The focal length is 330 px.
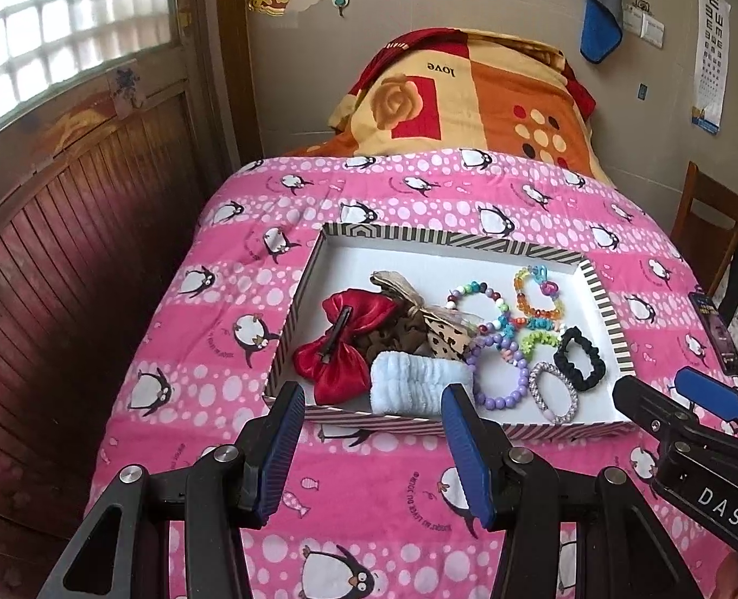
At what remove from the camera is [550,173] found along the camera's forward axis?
0.486 meters

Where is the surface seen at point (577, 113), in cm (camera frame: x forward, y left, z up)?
(55.4, -46.1, 42.2)

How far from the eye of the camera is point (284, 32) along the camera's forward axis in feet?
1.851

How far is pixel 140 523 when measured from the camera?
4.8cm

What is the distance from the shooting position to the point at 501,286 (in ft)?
1.169

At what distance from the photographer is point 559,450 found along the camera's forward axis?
0.228 metres

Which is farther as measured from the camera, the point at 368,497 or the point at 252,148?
the point at 252,148

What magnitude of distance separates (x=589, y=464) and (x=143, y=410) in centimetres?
40.1

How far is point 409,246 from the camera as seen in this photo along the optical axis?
38.6cm

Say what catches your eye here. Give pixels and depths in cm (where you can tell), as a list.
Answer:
- pale blue fluffy band [419, 384]
- pink penguin quilt [365, 506]: 20.7 cm
- striped tray [289, 332]: 28.2 cm

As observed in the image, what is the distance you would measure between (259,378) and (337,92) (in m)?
0.685

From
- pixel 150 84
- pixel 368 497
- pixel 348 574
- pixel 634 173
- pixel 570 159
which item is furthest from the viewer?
pixel 634 173

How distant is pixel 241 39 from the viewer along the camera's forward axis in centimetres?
55.0

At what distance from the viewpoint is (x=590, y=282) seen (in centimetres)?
33.4

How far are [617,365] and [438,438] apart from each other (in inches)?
7.81

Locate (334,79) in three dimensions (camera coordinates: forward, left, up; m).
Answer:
(0.654, 0.080, 0.511)

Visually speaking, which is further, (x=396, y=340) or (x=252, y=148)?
(x=252, y=148)
